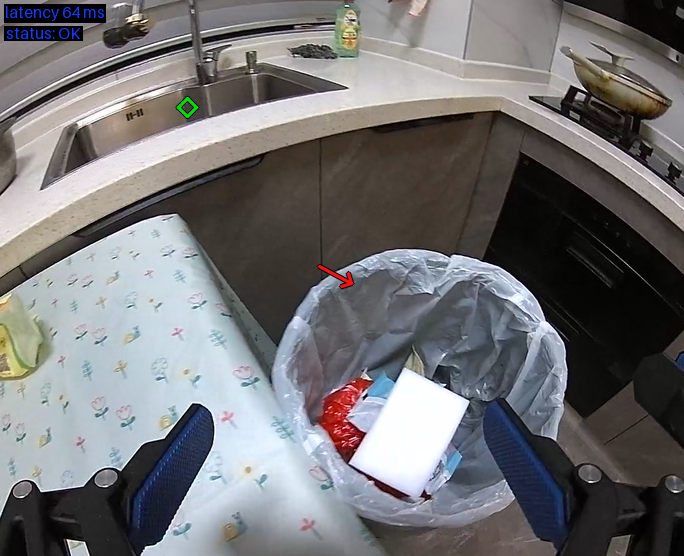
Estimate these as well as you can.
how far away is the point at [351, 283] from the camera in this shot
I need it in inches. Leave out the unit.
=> 13.2
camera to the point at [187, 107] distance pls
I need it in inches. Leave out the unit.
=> 30.1
